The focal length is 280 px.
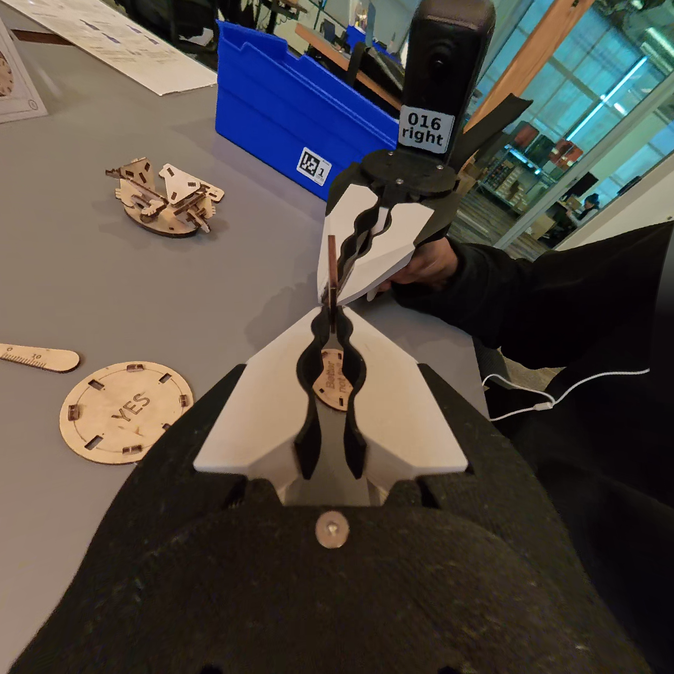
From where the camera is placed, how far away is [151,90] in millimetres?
355

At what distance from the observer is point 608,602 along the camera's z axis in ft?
0.538

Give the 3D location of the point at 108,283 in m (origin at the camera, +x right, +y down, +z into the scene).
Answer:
(-0.143, -0.033, 0.176)

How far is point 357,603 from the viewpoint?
0.042 m

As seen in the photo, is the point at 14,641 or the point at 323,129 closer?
the point at 14,641

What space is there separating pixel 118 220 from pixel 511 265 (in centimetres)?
40.1

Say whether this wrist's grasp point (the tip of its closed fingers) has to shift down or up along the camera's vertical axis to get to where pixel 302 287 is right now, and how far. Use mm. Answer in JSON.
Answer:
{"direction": "up", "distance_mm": 31}

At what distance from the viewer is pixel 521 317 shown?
0.361 meters

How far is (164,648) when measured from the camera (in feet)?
0.125

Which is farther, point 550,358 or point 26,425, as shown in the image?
point 550,358

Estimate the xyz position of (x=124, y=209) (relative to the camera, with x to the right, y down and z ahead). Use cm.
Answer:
(-16.0, -9.6, 21.2)

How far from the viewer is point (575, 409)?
0.817 feet

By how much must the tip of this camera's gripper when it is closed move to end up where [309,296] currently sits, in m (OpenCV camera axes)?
(-0.025, -0.023, 0.109)

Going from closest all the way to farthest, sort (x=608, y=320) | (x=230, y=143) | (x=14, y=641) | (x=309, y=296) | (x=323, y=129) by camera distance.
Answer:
(x=14, y=641)
(x=309, y=296)
(x=608, y=320)
(x=323, y=129)
(x=230, y=143)

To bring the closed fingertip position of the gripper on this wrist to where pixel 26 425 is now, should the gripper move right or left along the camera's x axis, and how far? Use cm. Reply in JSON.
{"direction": "left", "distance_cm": 13.3}

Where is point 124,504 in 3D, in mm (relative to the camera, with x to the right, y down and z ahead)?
(-43, 34, 57)

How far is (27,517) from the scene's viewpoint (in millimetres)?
106

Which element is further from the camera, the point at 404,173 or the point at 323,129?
the point at 323,129

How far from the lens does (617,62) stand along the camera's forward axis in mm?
3944

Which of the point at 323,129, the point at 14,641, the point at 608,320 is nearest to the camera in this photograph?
the point at 14,641

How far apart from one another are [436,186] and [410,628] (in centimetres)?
22.7

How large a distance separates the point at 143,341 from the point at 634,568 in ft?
1.012

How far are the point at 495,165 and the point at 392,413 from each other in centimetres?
627.5

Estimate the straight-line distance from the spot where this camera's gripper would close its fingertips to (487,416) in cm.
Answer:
21.6

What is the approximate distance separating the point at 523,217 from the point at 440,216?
13.538 feet

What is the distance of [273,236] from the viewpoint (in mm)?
292

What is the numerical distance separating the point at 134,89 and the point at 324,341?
17.02 inches
